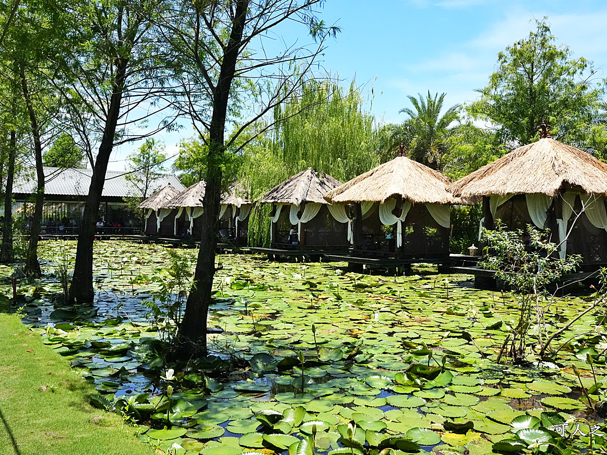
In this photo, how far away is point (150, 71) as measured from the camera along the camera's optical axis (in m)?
7.64

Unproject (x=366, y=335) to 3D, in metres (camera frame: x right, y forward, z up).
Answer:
(0.77, 6.32, -1.33)

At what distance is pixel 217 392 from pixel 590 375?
3.45 meters

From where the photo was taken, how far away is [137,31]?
25.6 ft

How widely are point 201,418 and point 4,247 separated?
1300 cm

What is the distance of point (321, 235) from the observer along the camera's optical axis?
18.3 metres

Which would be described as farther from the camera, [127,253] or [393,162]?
[127,253]

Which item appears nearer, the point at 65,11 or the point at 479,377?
the point at 479,377

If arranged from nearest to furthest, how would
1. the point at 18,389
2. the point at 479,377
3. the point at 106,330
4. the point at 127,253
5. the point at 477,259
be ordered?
the point at 18,389, the point at 479,377, the point at 106,330, the point at 477,259, the point at 127,253

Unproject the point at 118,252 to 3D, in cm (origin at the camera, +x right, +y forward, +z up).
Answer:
(-696, 1964, -93)

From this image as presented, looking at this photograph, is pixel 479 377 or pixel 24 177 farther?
pixel 24 177

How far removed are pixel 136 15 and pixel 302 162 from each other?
13.8 meters

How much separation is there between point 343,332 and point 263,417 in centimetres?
305

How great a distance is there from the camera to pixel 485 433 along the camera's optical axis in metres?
3.42

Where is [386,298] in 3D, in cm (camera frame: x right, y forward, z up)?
(149, 928, -128)

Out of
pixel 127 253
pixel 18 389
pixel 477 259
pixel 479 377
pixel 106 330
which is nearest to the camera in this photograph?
pixel 18 389

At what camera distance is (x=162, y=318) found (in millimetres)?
5061

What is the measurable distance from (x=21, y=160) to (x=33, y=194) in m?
4.34

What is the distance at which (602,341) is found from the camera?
5654 millimetres

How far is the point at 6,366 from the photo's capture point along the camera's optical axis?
4532mm

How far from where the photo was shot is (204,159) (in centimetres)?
487

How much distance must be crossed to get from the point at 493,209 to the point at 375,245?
5.28m

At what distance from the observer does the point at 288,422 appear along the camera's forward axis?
3528mm
